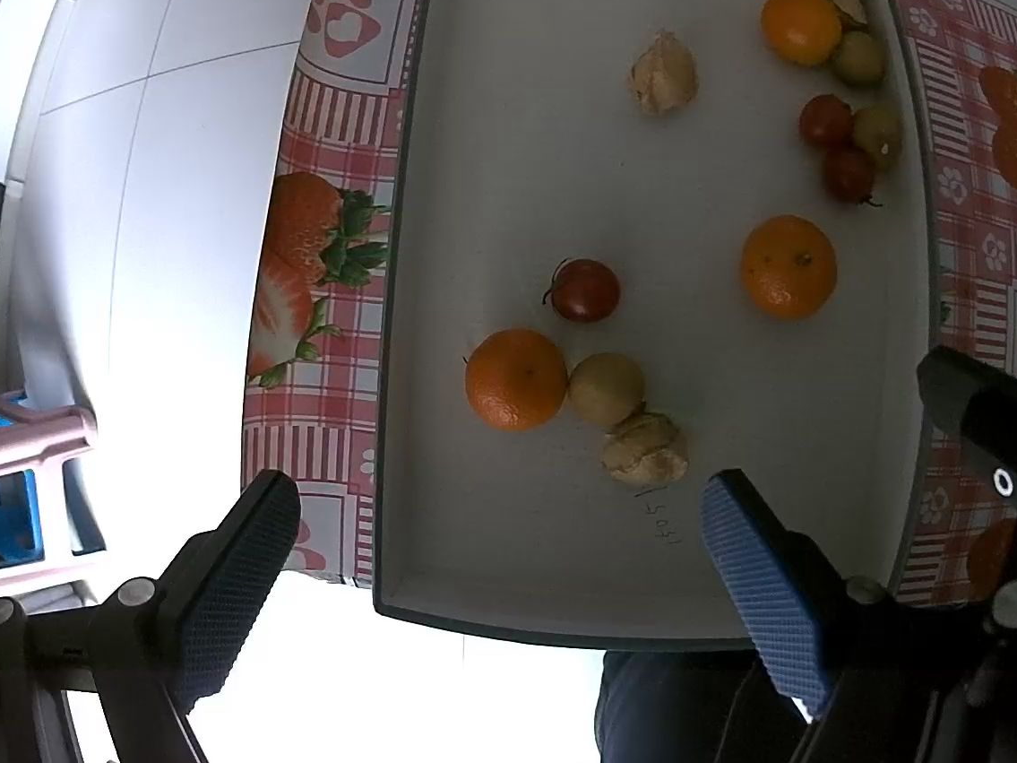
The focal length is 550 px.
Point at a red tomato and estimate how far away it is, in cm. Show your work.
Pixel: (584, 290)
Edges: (552, 278), (617, 305)
Apparent size = √((617 − 552)² + (305 − 278)²) = 70 px
Actual size ≈ 2.5 cm
Depth = focal length × actual size ÷ apparent size = 550 × 2.5 ÷ 70 = 19.6 cm
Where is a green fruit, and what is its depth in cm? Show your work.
Pixel: (606, 389)
Edges: (574, 410), (640, 365)
Apparent size = √((640 − 574)² + (410 − 365)²) = 80 px
Actual size ≈ 2.8 cm
Depth = focal length × actual size ÷ apparent size = 550 × 2.8 ÷ 80 = 19.2 cm
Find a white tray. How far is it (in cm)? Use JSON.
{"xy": [512, 523], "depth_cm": 21.0}
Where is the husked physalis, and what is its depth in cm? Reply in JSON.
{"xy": [644, 447], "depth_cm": 17.9}
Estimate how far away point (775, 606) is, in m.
0.072
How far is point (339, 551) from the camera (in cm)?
22.1
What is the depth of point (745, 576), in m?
0.084
